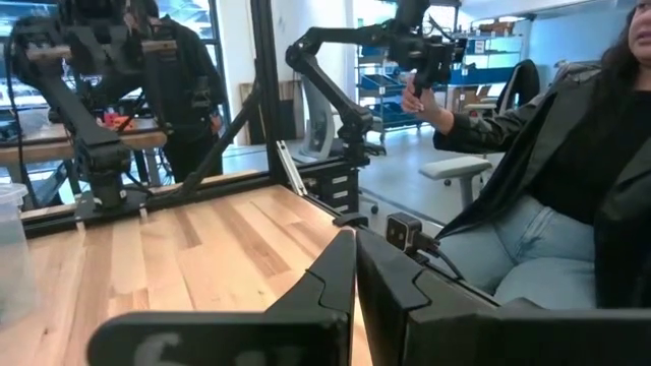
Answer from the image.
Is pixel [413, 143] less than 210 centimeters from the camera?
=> No.
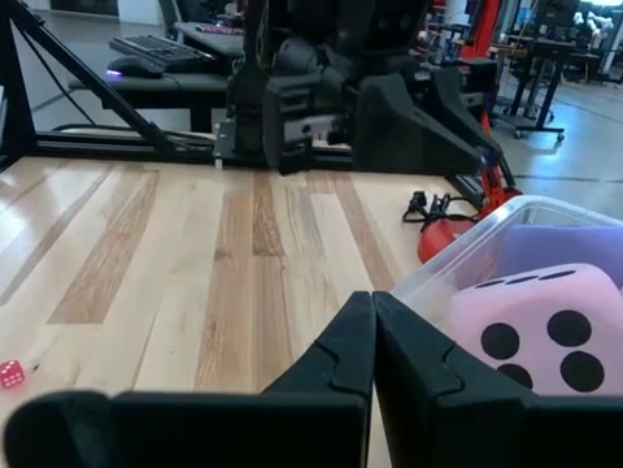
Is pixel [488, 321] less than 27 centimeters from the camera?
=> Yes.
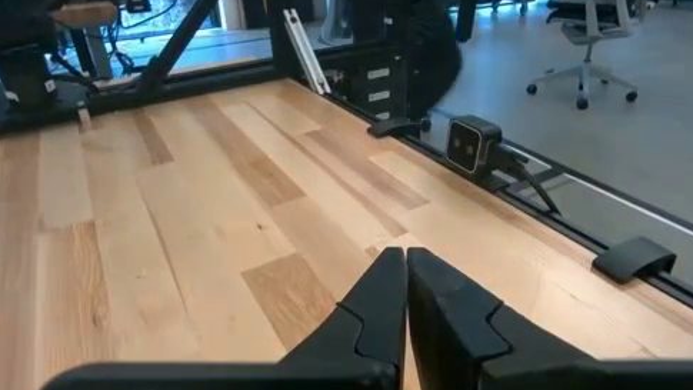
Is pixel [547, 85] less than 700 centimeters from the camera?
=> Yes.
